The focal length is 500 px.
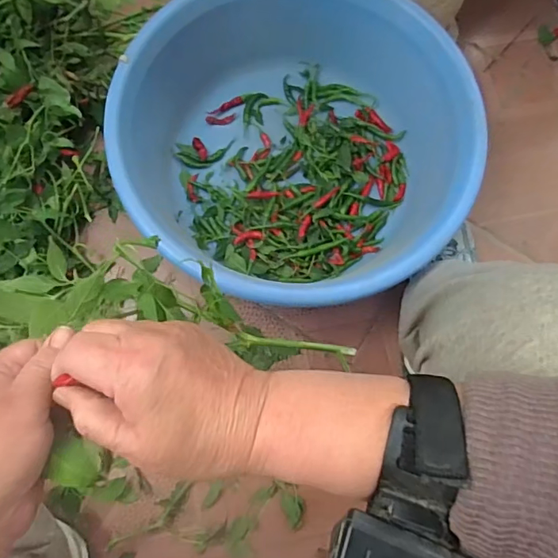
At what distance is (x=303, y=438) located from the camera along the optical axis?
0.806 feet

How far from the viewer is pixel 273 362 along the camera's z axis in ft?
2.432

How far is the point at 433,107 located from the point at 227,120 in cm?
31.6

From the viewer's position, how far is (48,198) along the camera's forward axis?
707 millimetres

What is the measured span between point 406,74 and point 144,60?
38.7 centimetres

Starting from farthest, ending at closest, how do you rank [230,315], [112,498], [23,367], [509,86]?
1. [509,86]
2. [112,498]
3. [230,315]
4. [23,367]

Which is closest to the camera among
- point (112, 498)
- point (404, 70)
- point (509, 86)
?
point (112, 498)

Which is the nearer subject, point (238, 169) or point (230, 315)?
point (230, 315)

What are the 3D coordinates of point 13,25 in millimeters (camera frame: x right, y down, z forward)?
(-383, -365, 691)

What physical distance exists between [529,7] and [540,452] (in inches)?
35.16

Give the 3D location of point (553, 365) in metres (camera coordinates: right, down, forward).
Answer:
(0.155, 0.049, 0.290)

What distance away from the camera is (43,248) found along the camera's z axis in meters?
0.690

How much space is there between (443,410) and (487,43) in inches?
32.55

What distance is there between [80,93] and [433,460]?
2.324 ft

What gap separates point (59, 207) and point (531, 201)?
0.726 m

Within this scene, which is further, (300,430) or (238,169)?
(238,169)

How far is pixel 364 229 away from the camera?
770 mm

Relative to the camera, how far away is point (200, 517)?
68.8 centimetres

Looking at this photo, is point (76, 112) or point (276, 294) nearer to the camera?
point (276, 294)

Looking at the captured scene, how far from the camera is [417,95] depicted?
2.419ft

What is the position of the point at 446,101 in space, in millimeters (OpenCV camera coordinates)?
(226, -241, 672)

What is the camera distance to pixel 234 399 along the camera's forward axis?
25.4 cm

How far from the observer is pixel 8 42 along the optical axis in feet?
2.259
